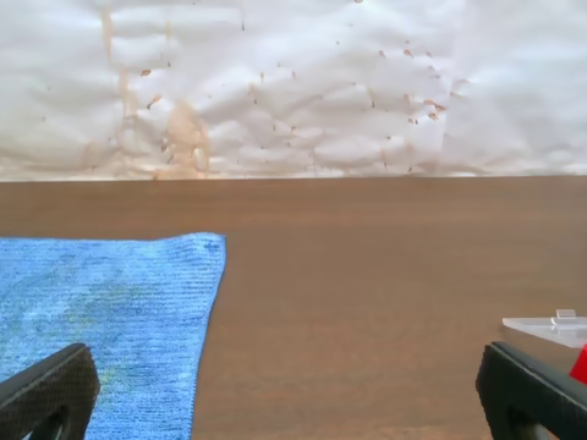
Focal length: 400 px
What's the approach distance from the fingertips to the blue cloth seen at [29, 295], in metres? That'd be 0.215 m.
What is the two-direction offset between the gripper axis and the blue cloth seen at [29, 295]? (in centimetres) Shift 24.8 cm left and 15.4 cm down.
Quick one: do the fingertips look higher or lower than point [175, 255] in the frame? The fingertips are lower in the frame.
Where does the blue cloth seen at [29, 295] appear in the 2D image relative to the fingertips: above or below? The blue cloth seen at [29, 295] appears above the fingertips in the 2D image.
